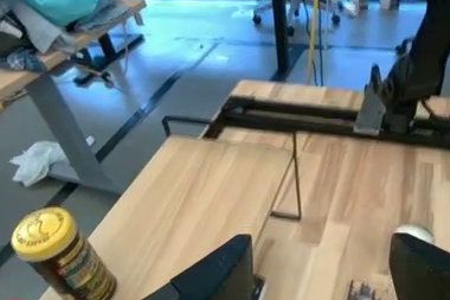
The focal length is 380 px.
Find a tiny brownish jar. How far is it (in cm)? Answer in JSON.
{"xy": [50, 244], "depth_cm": 31.0}
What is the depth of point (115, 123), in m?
2.131
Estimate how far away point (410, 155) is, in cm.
73.0
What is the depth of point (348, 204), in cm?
65.3
